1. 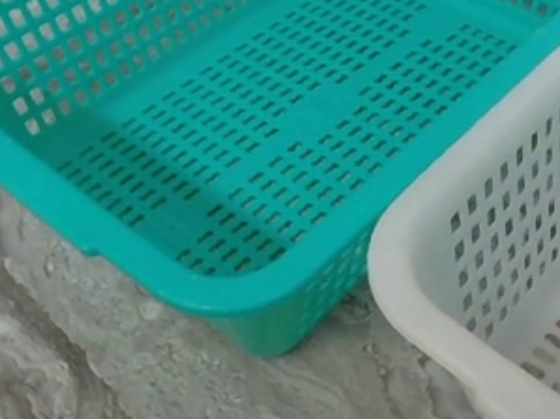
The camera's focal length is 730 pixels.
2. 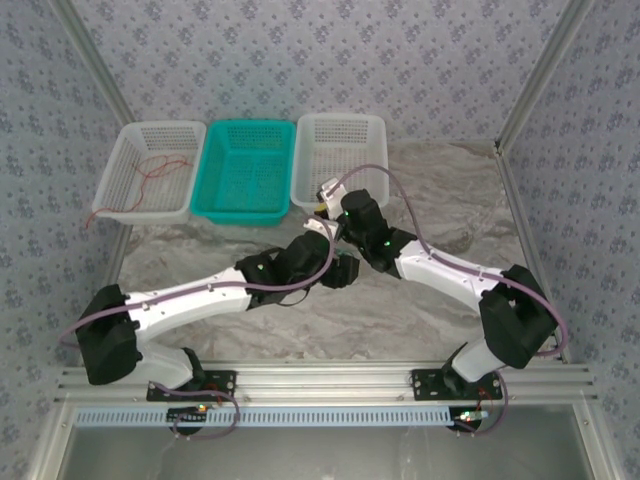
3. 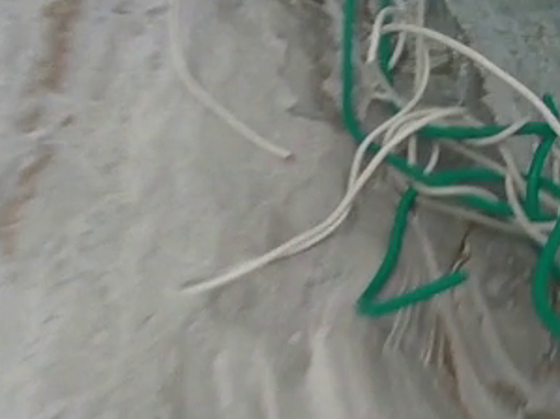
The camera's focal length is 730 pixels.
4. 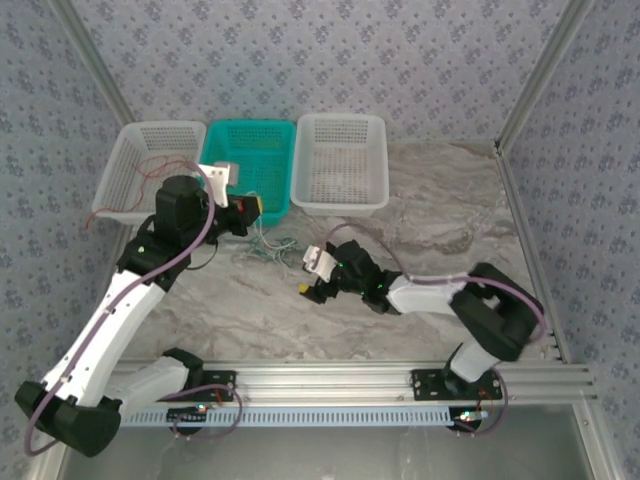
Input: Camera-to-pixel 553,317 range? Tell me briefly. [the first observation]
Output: Somewhere near 12.5 inches.
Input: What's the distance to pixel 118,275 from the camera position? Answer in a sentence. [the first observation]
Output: Its depth is about 14.5 inches.
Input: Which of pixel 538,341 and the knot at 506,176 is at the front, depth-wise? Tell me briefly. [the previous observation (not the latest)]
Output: Looks like pixel 538,341.
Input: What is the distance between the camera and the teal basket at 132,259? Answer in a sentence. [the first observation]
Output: The teal basket at 132,259 sits about 9.4 inches away.
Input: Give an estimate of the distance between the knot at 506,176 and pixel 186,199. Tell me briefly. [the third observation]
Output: roughly 3.8 inches
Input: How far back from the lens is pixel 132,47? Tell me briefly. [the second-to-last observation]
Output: 9.0 inches or so.
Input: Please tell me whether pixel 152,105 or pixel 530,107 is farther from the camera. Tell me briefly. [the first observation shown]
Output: Looks like pixel 152,105.
